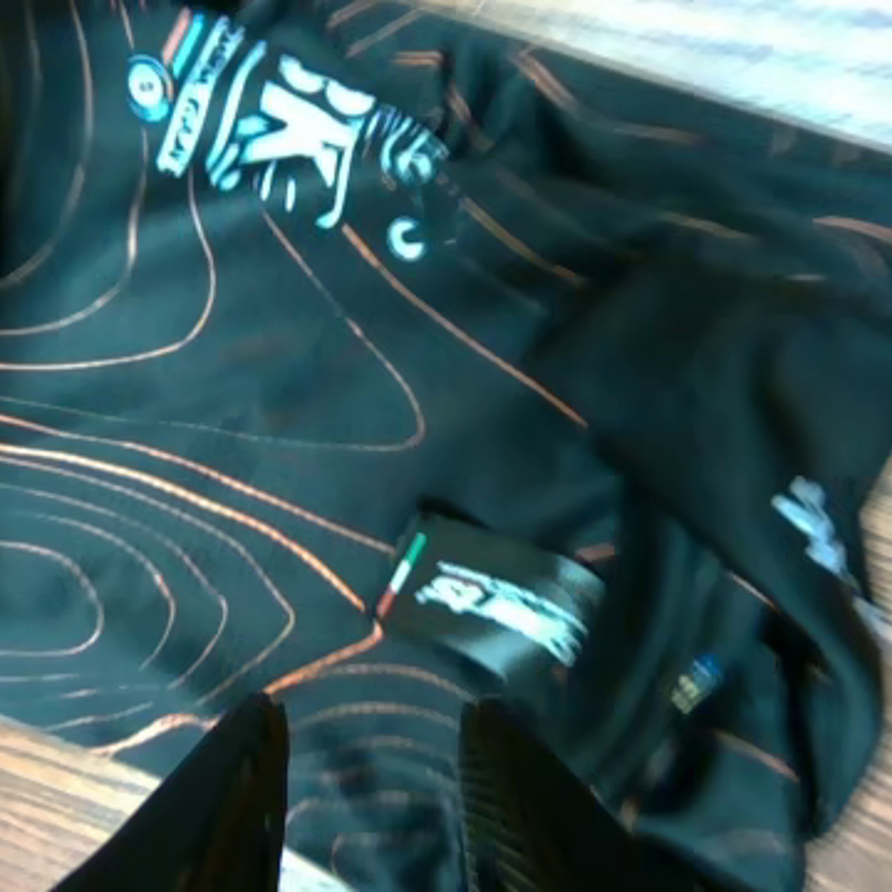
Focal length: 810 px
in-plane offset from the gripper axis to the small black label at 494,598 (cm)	right: 2.7; down: 3.4
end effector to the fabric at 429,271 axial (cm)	9.7
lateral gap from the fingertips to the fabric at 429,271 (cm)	right: 1.2
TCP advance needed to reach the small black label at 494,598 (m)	0.076
